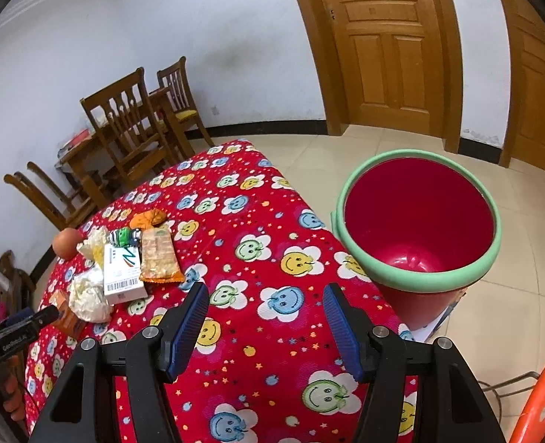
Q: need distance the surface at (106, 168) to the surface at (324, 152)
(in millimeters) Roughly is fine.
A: approximately 2031 mm
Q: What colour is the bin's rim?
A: Light green
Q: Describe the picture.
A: A gripper hovers over a table with a patterned cloth and a few packaged items, with a large bin beside it and wooden chairs and doors behind.
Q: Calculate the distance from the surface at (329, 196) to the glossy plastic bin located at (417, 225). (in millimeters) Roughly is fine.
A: approximately 756 mm
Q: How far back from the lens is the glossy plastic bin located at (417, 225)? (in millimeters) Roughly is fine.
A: approximately 398 mm
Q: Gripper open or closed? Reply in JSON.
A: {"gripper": "open"}
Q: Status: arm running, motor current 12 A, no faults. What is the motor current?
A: The motor current is 12 A.
